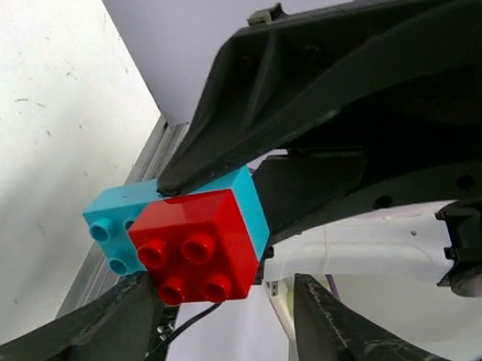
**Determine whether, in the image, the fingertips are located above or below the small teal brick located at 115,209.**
below

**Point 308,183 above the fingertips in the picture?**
yes

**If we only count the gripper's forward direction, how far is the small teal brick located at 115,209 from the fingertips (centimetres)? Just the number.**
2.4

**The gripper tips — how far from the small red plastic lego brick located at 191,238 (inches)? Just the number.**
1.1

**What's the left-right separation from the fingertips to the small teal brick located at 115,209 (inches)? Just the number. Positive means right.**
-1.5

